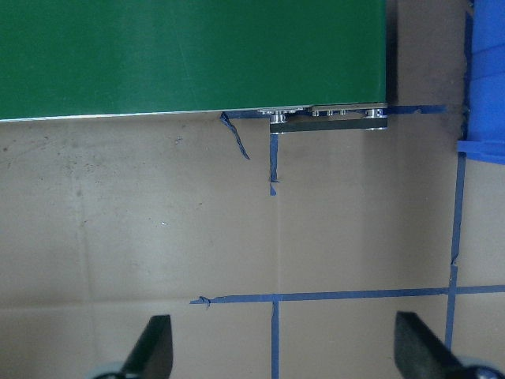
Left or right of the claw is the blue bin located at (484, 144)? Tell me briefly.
Should be right.
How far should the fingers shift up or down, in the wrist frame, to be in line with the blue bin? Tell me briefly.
Roughly 8.0 cm up.
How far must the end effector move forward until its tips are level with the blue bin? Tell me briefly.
25.8 cm along the approach axis.
